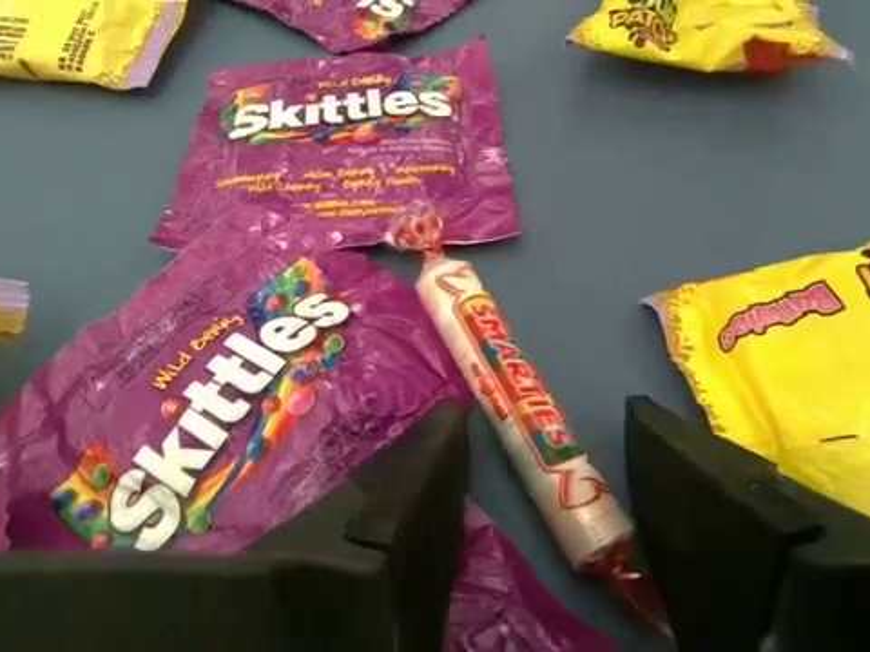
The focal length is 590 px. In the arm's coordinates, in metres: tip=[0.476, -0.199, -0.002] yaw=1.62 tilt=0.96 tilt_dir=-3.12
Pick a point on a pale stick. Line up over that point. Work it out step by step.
Pale stick: pixel (515, 408)
Spot straight below the gripper: (536, 434)
Offset right in the image ≈ -0.005 m
Offset up in the image ≈ 0.001 m
Image right, in the arm's axes = (cos(yaw), sin(yaw)) = (cos(1.62), sin(1.62)) = (-0.049, 0.999)
Image up, in the arm's axes = (-sin(yaw), cos(yaw)) = (-0.999, -0.049)
Move = offset right · image right + offset up · image up = -0.005 · (-0.049, 0.999) + 0.001 · (-0.999, -0.049) = (-0.001, -0.005) m
New position = tip + move = (0.476, -0.199) + (-0.001, -0.005) = (0.475, -0.204) m
Distance to move = √((-0.001)² + (-0.005)²) = 0.005 m
Lined up to begin with (within 0.02 m)? 0.005 < 0.02, so yes
